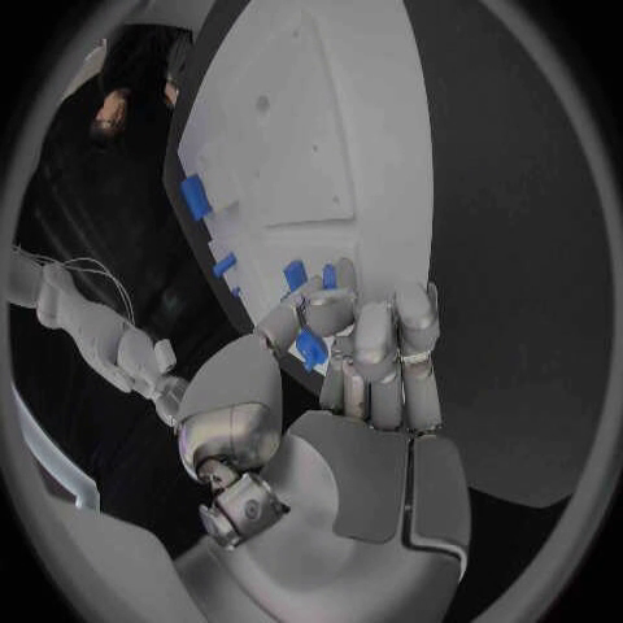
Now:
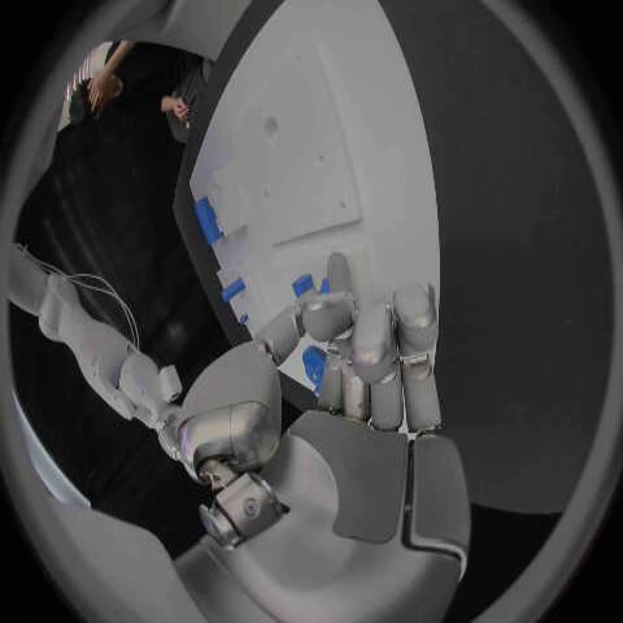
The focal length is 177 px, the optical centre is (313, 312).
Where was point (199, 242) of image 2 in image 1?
[190, 214]
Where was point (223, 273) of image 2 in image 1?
[216, 247]
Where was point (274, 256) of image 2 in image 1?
[267, 237]
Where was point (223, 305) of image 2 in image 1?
[217, 278]
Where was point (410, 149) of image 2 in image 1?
[412, 148]
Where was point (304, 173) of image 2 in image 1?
[297, 159]
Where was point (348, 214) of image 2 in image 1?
[342, 211]
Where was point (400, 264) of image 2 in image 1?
[393, 261]
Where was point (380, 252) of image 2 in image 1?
[374, 247]
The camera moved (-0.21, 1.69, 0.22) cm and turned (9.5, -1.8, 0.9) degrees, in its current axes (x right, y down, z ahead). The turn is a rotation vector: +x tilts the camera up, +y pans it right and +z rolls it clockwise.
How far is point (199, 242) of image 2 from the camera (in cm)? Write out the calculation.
Match in image 1: (190, 214)
Lens distortion: too large to triangulate
Depth ≈ 39.9 cm
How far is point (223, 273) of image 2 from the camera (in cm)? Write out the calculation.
Match in image 1: (216, 247)
Lens distortion: too large to triangulate
Depth ≈ 32.4 cm
